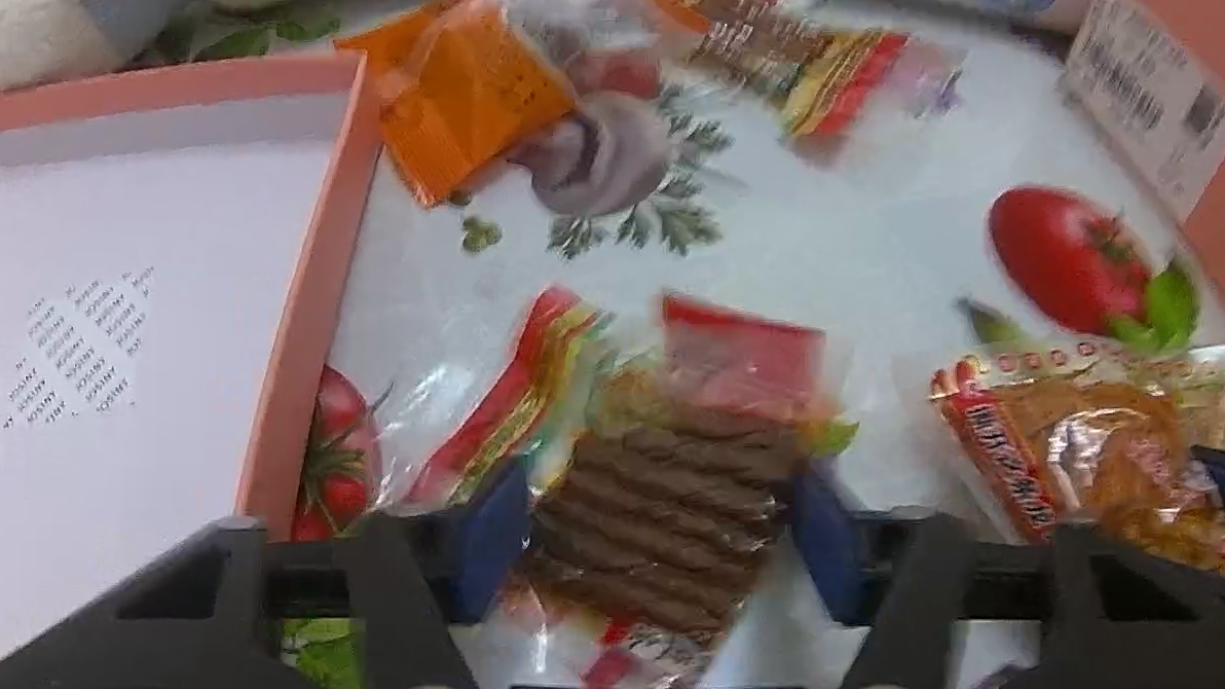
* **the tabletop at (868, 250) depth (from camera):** 22.9 centimeters.
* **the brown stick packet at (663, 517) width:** 4.6 centimeters.
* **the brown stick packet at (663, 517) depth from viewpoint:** 14.9 centimeters.
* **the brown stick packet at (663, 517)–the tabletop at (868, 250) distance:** 11.7 centimeters.
